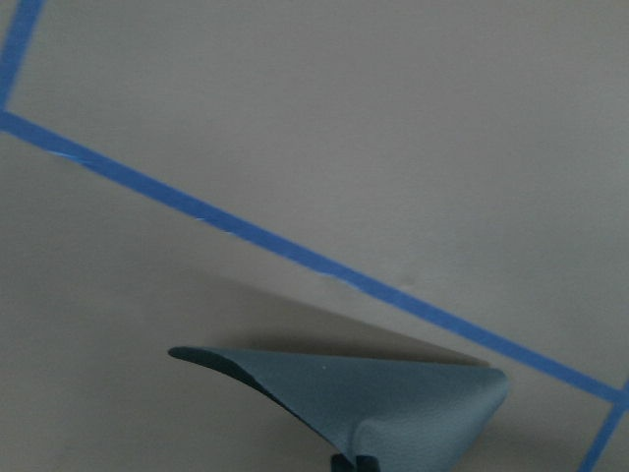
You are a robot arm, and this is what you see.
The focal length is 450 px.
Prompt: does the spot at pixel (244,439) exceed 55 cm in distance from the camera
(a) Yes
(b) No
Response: (b) No

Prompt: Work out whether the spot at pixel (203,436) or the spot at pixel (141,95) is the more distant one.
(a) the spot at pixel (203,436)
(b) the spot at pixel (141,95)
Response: (a) the spot at pixel (203,436)

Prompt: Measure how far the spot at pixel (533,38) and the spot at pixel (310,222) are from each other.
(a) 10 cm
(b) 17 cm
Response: (b) 17 cm

